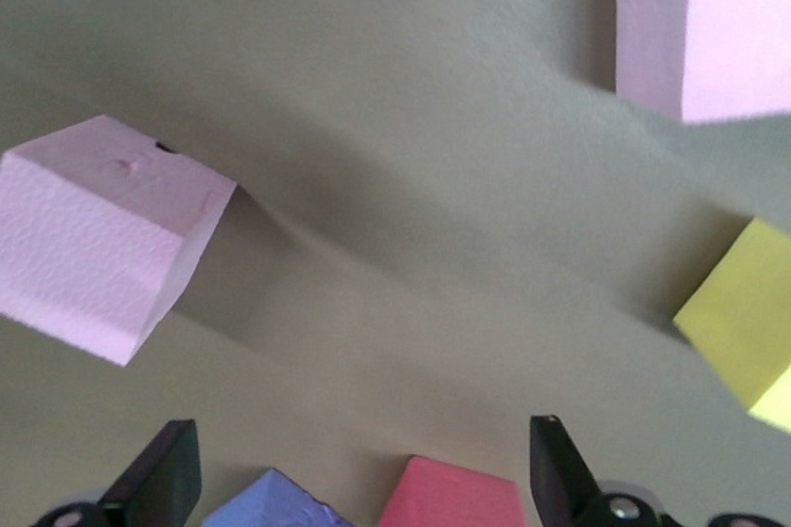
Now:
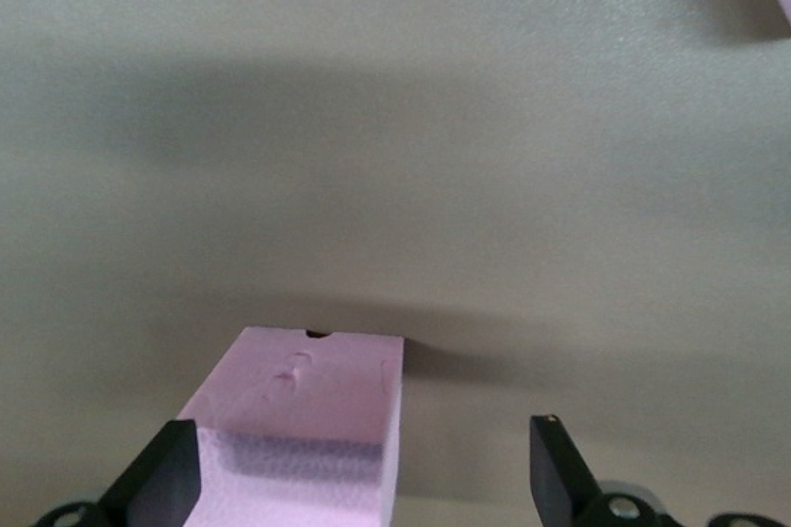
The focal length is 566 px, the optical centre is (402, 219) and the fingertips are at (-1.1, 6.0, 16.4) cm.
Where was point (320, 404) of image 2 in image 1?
[145, 193]
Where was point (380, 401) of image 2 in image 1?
[198, 212]
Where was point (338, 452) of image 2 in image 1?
[146, 228]
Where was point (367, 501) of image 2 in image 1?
[155, 271]
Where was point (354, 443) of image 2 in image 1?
[162, 228]
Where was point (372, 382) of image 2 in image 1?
[196, 198]
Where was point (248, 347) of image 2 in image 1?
[100, 129]
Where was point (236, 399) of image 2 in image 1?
[73, 159]
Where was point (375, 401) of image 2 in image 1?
[193, 210]
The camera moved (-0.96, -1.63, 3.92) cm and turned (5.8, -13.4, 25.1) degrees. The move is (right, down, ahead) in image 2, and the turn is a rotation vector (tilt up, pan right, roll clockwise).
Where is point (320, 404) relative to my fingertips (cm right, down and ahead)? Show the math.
Match in image 1: (145, 193)
Lens distortion: small
Without the rotation = (145, 193) rotated by (-5.8, 13.4, -25.1) degrees = (311, 326)
Shift in y = 326 - 404 = -78 px
Pixels from centre = 326 - 219 = 107 px
Depth = (focal length * move down - pixels from centre * move ahead) / shift = (566 * (-1.63) - 107 * 3.92) / (-78) = (-922.58 - 419.44) / (-78) = -1342.02 / (-78) = 17.2 cm
Right of the camera = (x - centre x) * depth / focal length = (320 - 402) * 17.2 / 566 = -2.5 cm
Down from the camera = (y - centre y) * depth / focal length = (404 - 219) * 17.2 / 566 = 5.6 cm
From the fingertips = (right, down, depth) - fingertips = (-2.5, 5.6, 17.2) - (-1.1, 6.0, 16.4) = (-1.4, -0.4, 0.8) cm
Between the fingers? maybe
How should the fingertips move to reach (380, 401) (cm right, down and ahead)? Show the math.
Match in image 1: (198, 212)
Lens distortion: small
Without the rotation = (198, 212) rotated by (-5.8, 13.4, -25.1) degrees = (361, 323)
Shift in y = 323 - 401 = -78 px
Pixels from centre = 323 - 219 = 104 px
Depth = (focal length * move down - pixels from centre * move ahead) / shift = (566 * (-1.63) - 104 * 3.92) / (-78) = (-922.58 - 407.68) / (-78) = -1330.26 / (-78) = 17.1 cm
Right of the camera = (x - centre x) * depth / focal length = (380 - 402) * 17.1 / 566 = -0.7 cm
Down from the camera = (y - centre y) * depth / focal length = (401 - 219) * 17.1 / 566 = 5.5 cm
From the fingertips = (right, down, depth) - fingertips = (-0.7, 5.5, 17.1) - (-1.1, 6.0, 16.4) = (0.4, -0.5, 0.7) cm
Between the fingers? maybe
